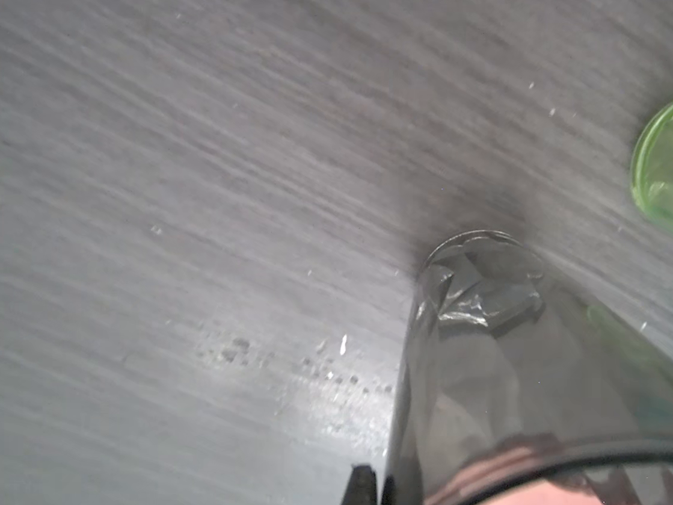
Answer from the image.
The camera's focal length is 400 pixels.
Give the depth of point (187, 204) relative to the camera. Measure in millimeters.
194 mm
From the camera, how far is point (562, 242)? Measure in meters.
0.189 m
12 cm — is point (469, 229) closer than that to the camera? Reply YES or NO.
NO
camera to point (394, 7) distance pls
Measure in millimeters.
168 mm
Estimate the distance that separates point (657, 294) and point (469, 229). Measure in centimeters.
11.0 cm
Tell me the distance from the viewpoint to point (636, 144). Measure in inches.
6.9 in
